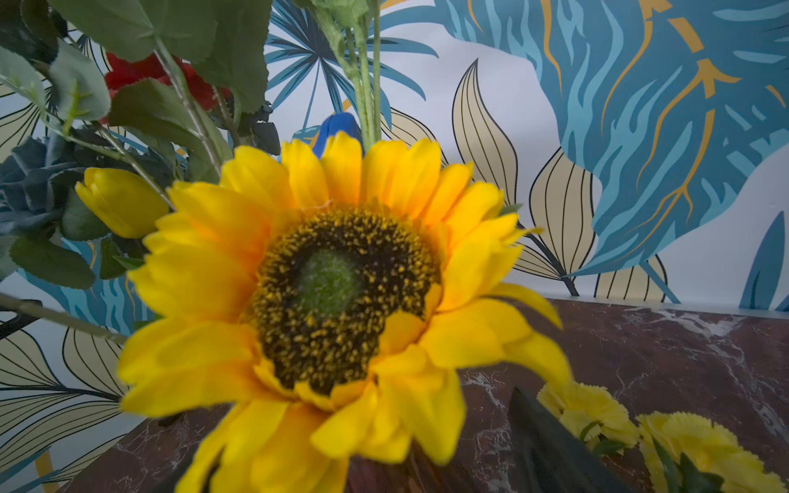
Operator: How far does the hand need to go straight ahead to be even with the leafy green stem at (171,67)? Roughly is fine.
Robot: About 0.10 m.
Operator: In tool terms, how much left/right and up/down until the tool tip points at the leafy green stem at (171,67)? Roughly is fine.
Robot: 0.11 m left and 0.10 m up.
